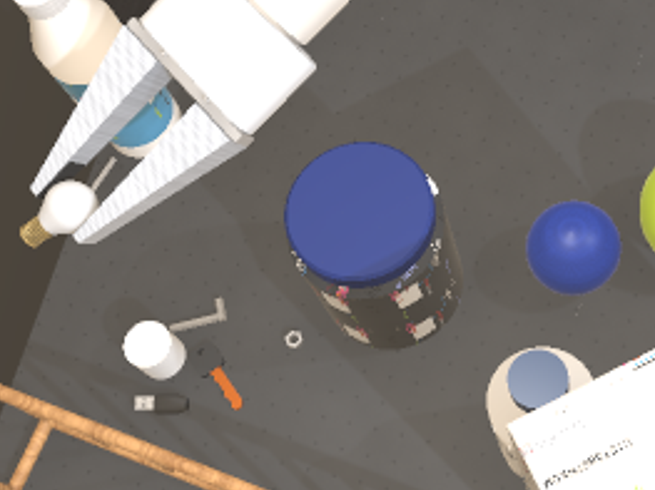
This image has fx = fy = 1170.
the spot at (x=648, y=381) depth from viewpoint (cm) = 46.1
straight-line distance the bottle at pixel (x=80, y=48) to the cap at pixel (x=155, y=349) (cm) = 18.1
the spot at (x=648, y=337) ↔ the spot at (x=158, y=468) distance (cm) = 30.8
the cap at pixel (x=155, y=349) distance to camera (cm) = 72.5
